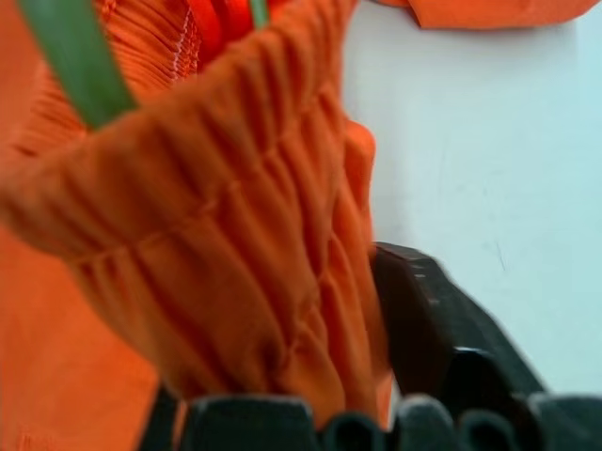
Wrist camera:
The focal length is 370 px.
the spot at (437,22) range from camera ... 18.9 centimeters
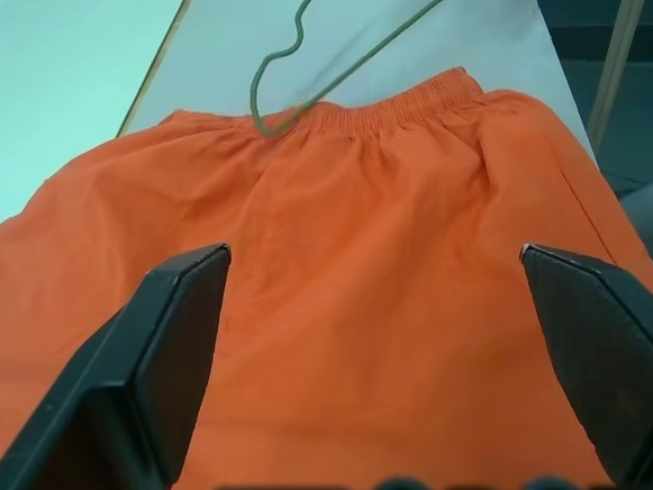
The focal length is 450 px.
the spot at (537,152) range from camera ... 26.2 centimeters
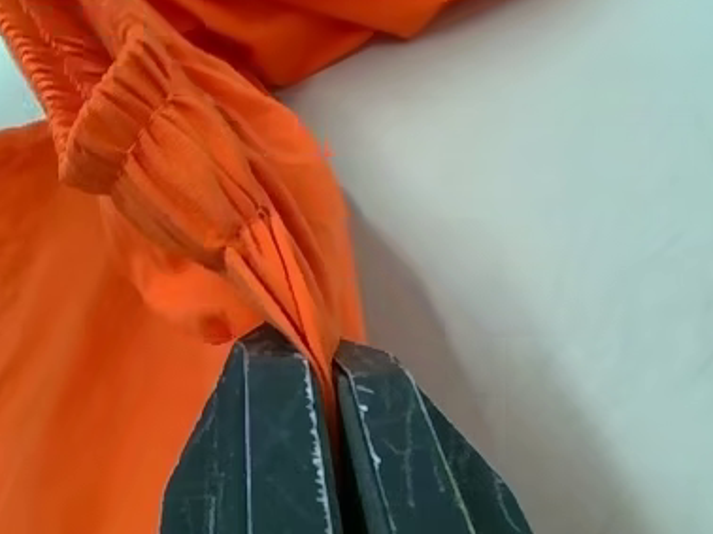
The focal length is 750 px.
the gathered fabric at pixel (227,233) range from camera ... 10.0 centimeters
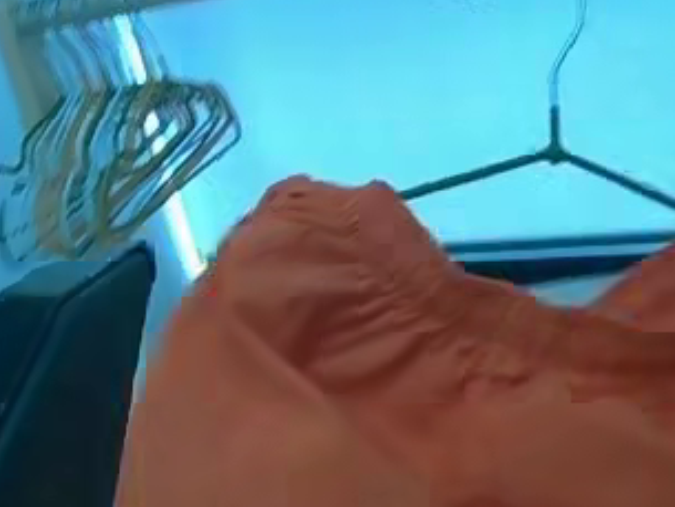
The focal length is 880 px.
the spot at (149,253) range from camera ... 10.4 centimeters
